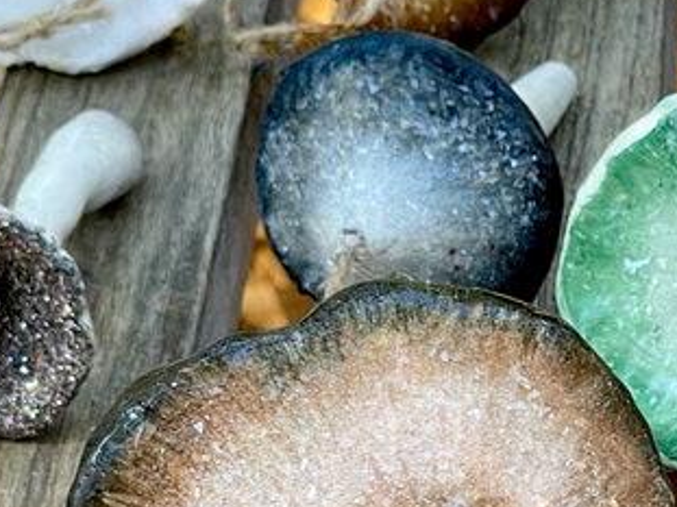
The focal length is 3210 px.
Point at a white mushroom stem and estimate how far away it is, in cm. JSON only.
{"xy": [79, 172], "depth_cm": 59.3}
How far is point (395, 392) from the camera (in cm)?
47.9
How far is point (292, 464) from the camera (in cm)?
47.7
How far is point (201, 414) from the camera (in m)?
0.479
